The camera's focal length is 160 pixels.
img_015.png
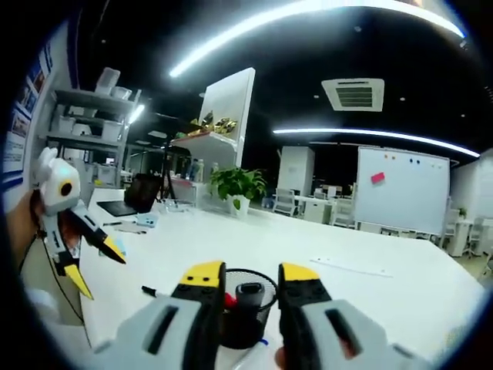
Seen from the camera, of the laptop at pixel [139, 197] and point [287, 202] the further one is point [287, 202].
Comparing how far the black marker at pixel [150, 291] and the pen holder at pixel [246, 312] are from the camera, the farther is the black marker.
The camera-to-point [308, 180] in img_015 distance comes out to 5.42 meters.
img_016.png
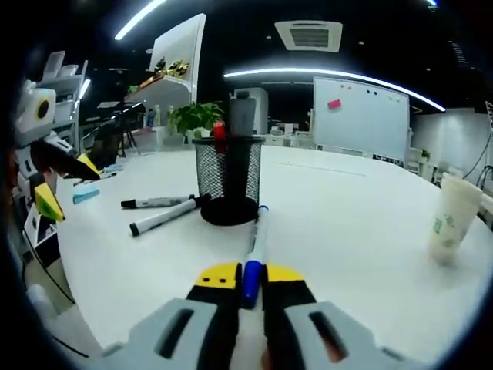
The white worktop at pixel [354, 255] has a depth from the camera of 0.13 meters.
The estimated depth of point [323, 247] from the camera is 0.15 meters.
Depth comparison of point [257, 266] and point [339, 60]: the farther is point [339, 60].
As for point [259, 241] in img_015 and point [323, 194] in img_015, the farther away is point [323, 194] in img_015.
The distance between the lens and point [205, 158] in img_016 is 0.16 meters.
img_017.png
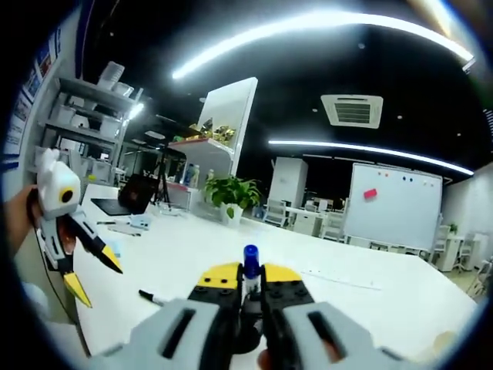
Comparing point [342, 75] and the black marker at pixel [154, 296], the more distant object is point [342, 75].
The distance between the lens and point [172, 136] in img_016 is 0.96 meters.
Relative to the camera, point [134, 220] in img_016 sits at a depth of 0.18 meters.
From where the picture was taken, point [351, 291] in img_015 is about 0.27 meters away.
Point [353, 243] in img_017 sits 2.61 meters from the camera.
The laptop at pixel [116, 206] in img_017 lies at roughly 0.61 meters from the camera.
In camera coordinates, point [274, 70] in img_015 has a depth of 2.03 meters.
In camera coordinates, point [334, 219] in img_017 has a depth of 2.86 meters.
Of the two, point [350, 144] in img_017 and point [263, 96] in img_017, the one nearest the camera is point [263, 96] in img_017.
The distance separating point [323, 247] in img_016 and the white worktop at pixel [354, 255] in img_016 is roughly 0.04 meters.
